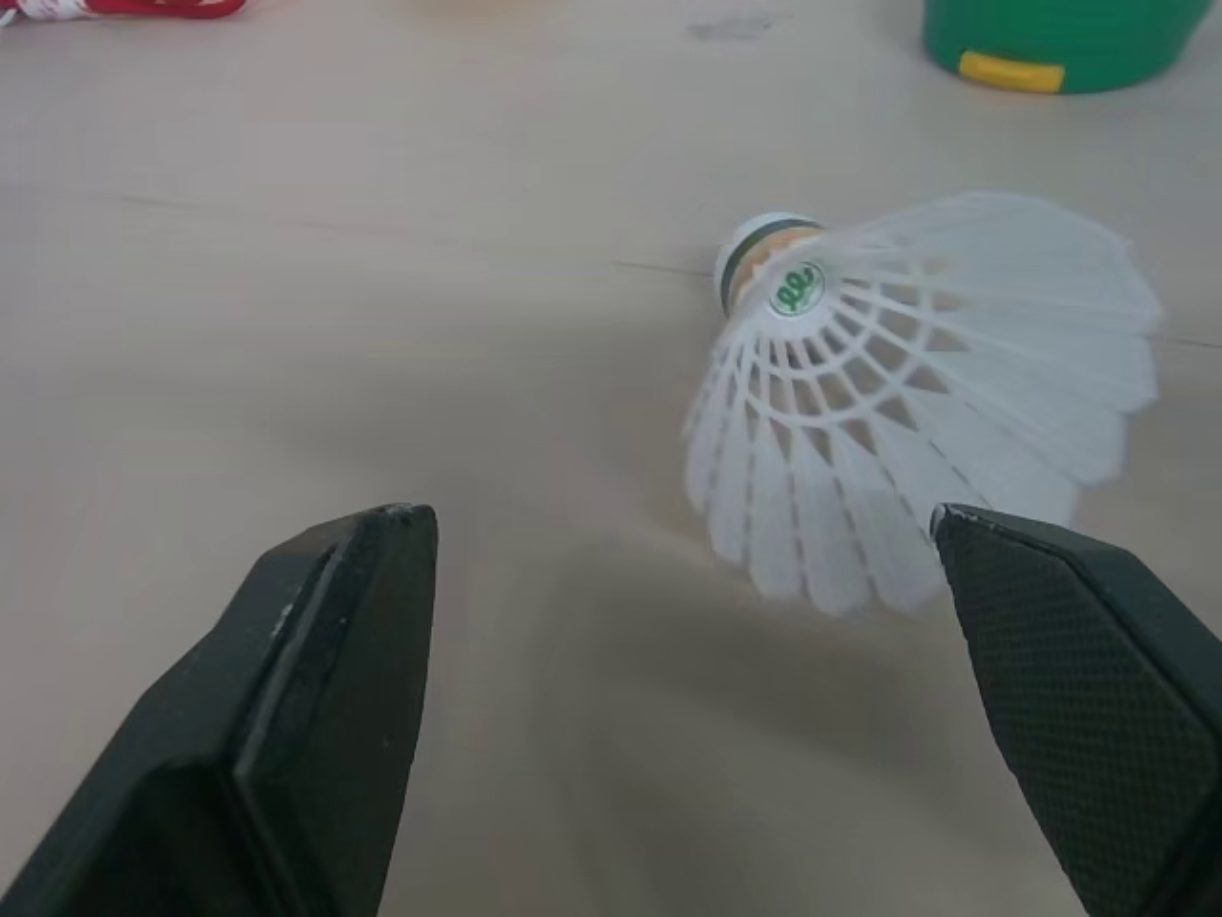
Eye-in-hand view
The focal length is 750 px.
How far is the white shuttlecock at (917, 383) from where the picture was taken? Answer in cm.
14.0

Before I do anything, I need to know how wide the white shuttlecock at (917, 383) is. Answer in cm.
8.4

